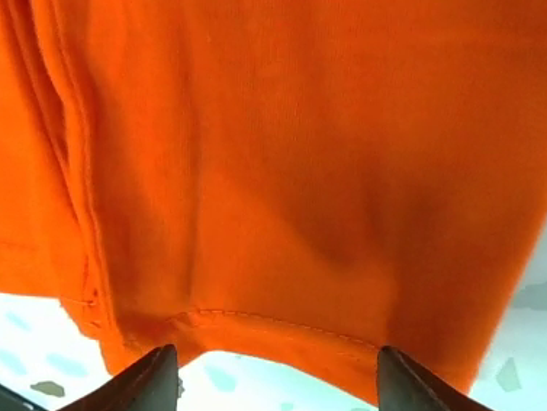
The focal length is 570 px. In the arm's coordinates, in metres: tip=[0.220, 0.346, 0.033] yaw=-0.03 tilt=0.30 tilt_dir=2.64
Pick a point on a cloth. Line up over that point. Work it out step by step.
Cloth: pixel (280, 147)
Spot straight below the gripper: (292, 315)
Gap right in the picture ≈ -0.004 m
Gap up in the picture ≈ 0.052 m
Picture right, in the arm's axes = (cos(yaw), sin(yaw)) = (cos(-0.03), sin(-0.03)) = (1.000, -0.030)
Picture up, in the arm's axes = (-sin(yaw), cos(yaw)) = (0.030, 1.000)
Move = gap right × picture right + gap up × picture up = -0.004 × (1.000, -0.030) + 0.052 × (0.030, 1.000) = (-0.002, 0.052) m
Goal = tip + move = (0.220, 0.346) + (-0.002, 0.052) = (0.218, 0.398) m
Length of the move = √((-0.002)² + 0.052²) = 0.052 m
Lined up before moving (within 0.02 m)? 0.052 ≥ 0.02, so no
